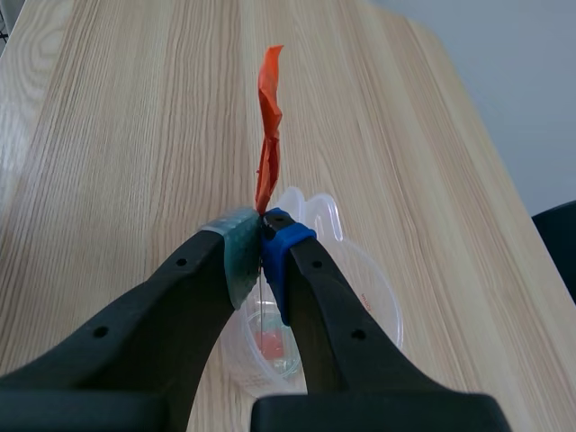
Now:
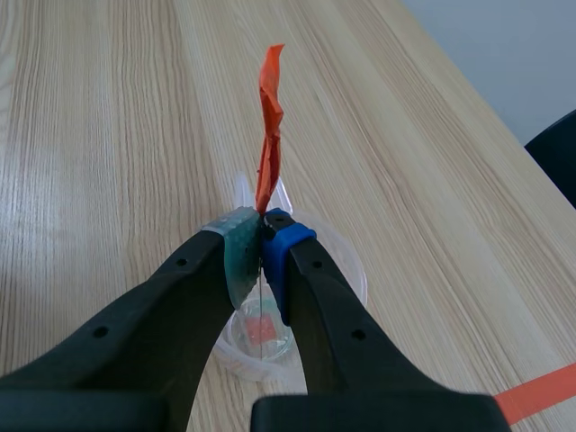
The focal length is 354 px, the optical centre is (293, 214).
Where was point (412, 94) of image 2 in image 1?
[443, 145]
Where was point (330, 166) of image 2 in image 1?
[360, 196]
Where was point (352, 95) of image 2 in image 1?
[389, 131]
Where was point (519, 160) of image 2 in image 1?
[527, 234]
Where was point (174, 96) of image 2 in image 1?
[223, 86]
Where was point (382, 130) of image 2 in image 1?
[412, 172]
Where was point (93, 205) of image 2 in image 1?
[125, 176]
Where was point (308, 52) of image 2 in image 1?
[356, 78]
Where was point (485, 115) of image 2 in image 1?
[504, 182]
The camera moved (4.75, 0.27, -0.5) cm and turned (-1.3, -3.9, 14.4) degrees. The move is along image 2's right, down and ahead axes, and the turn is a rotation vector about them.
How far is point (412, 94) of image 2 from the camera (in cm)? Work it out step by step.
Same point in image 1: (443, 145)
Lens distortion: small
With the camera's turn undone = (443, 145) rotated by (1.3, 3.9, -14.4) degrees = (449, 95)
Shift in x = 449 - 412 = 37 px
Pixels from centre = 449 - 293 = 156 px
Depth = (focal length * move right - pixels from centre * move ahead) / shift = (354 * 4.75 - 156 * (-0.5)) / 37 = (1681.5 - (-78)) / 37 = 1759.5 / 37 = 47.6 cm
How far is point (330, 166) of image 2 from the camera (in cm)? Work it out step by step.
Same point in image 1: (360, 196)
Lens distortion: small
With the camera's turn undone = (360, 196) rotated by (1.3, 3.9, -14.4) degrees = (377, 168)
Shift in x = 377 - 330 = 47 px
Pixels from centre = 377 - 293 = 84 px
Depth = (focal length * move right - pixels from centre * move ahead) / shift = (354 * 4.75 - 84 * (-0.5)) / 47 = (1681.5 - (-42)) / 47 = 1723.5 / 47 = 36.7 cm
